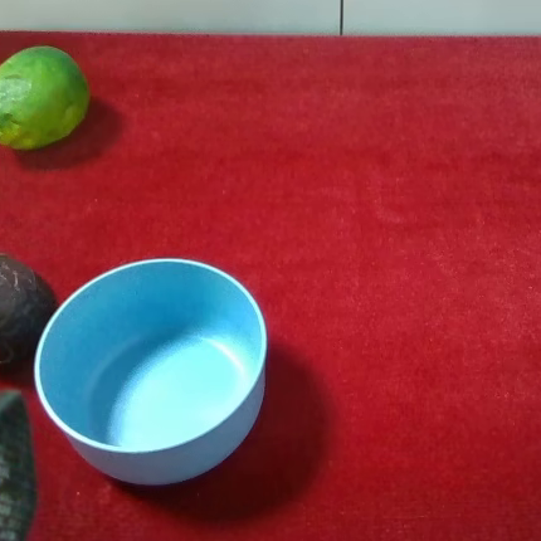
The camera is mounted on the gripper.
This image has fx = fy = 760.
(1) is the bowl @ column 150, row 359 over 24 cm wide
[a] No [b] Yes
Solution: [a] No
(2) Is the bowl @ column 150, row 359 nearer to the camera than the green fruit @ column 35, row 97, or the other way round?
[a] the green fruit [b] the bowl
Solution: [b] the bowl
